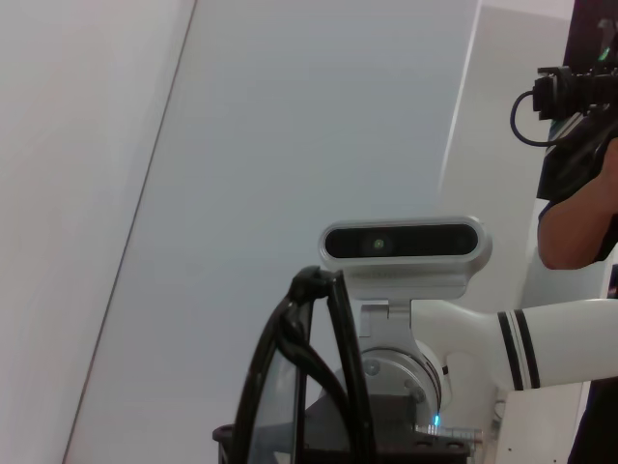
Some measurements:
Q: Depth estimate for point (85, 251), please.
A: 70.0cm
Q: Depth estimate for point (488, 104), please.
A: 197.3cm
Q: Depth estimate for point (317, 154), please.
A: 76.3cm
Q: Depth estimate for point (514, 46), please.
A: 201.9cm
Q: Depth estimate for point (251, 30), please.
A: 80.2cm
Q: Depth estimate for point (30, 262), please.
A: 60.3cm
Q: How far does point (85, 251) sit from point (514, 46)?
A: 176.8cm
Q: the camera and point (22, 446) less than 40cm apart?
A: No
